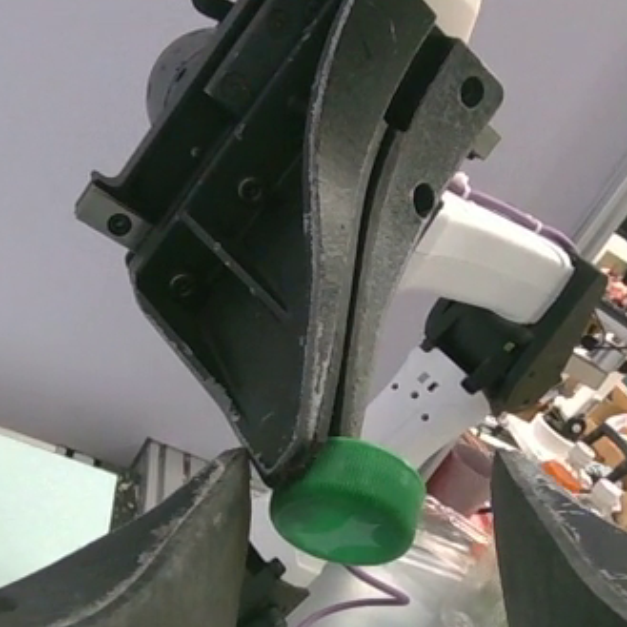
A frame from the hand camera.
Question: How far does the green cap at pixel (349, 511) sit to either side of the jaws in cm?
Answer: left 0.4cm

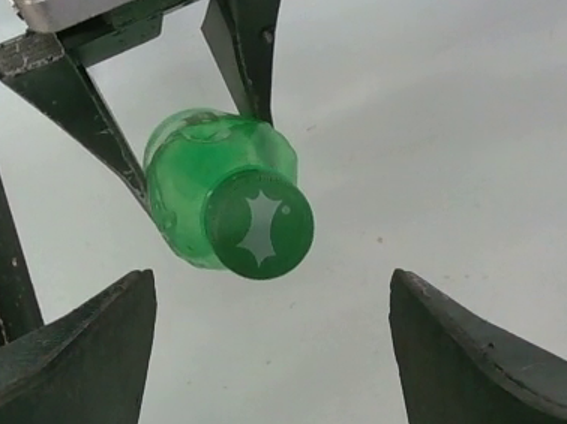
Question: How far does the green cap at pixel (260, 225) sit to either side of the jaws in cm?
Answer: left 0.3cm

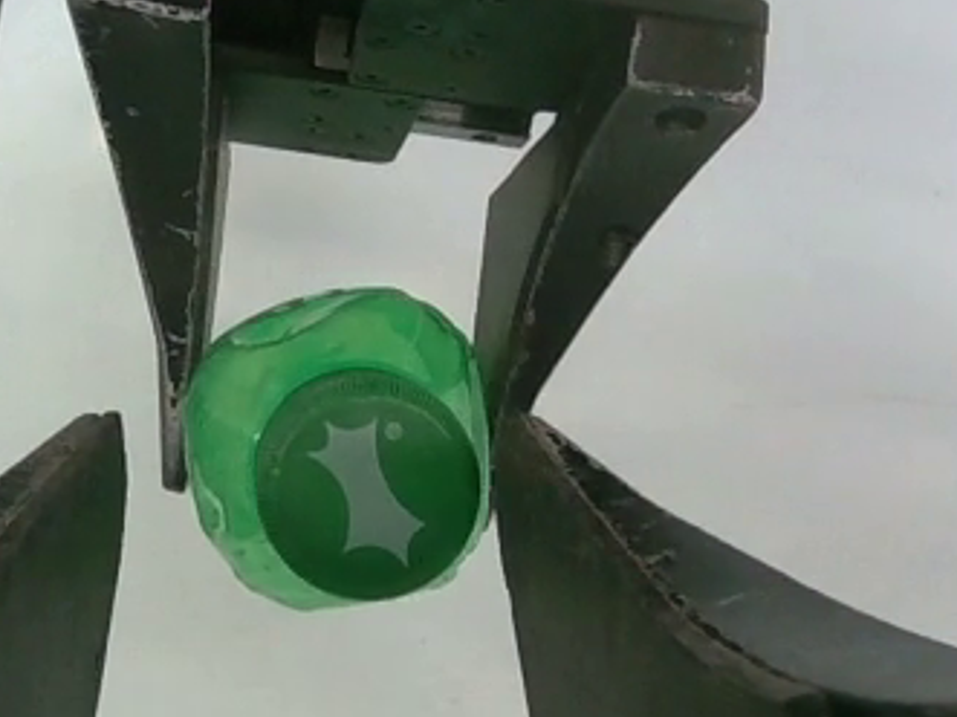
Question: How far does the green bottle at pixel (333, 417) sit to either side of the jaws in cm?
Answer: right 0.3cm

